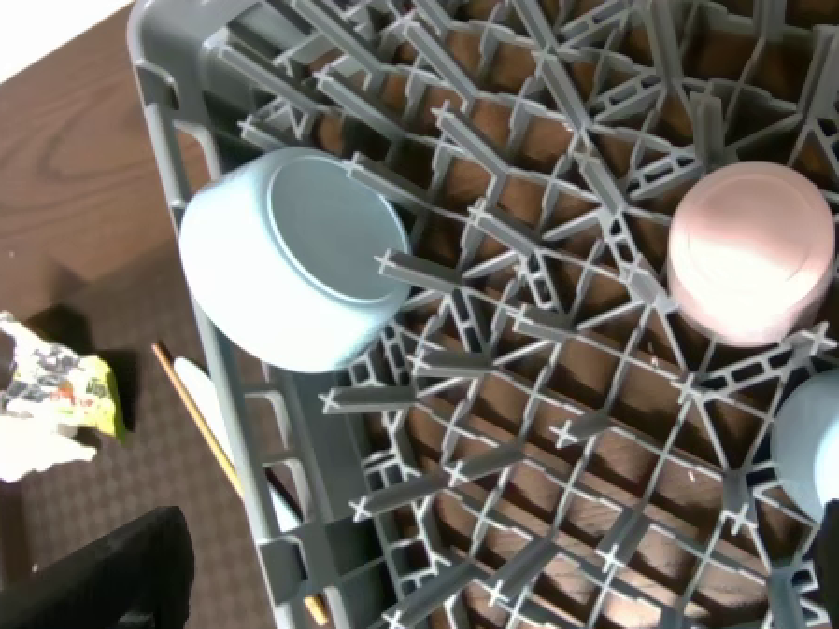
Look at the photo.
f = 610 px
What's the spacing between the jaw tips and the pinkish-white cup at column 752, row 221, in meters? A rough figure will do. About 0.17 m.
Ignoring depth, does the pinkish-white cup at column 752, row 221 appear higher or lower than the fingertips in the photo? Higher.
